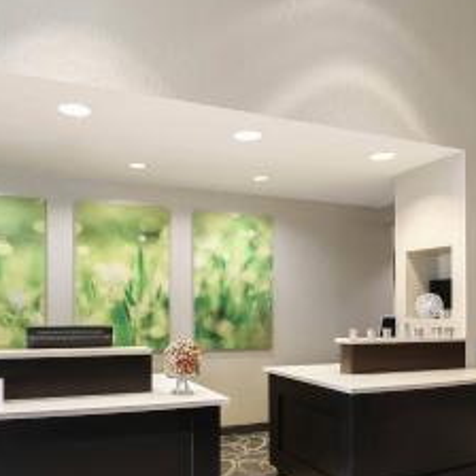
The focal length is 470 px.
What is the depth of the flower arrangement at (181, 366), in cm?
271.3
